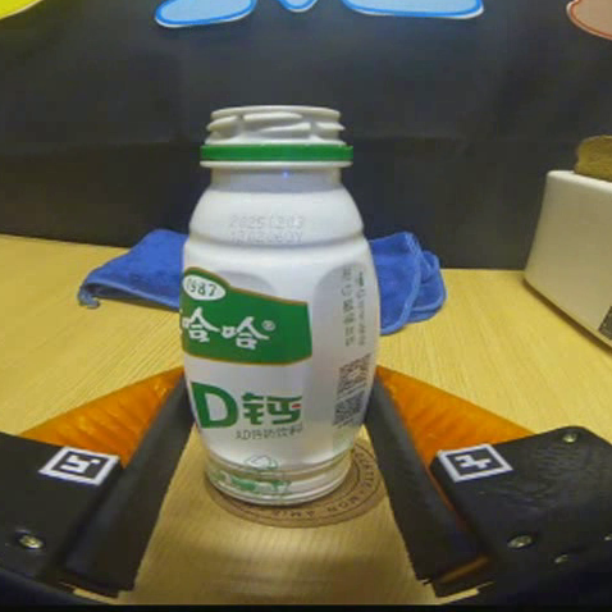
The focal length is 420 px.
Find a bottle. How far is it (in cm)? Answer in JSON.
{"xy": [278, 304], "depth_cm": 10.1}
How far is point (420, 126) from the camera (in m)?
0.432
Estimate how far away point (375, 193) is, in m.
0.477
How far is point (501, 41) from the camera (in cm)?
36.7
